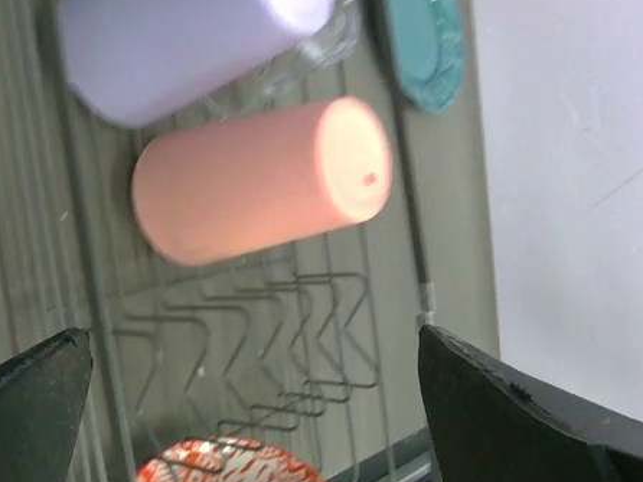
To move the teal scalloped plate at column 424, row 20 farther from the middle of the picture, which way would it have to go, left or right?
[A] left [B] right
[B] right
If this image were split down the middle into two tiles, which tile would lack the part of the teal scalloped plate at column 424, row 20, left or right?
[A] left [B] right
[A] left
